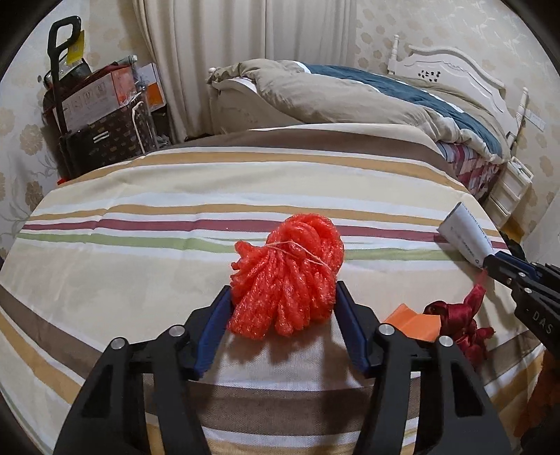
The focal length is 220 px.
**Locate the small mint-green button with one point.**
I don't see any small mint-green button in this image.

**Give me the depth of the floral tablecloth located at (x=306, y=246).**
No floral tablecloth in view, so I can't say.

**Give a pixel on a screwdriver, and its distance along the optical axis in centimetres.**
This image doesn't seem to have a screwdriver in it.

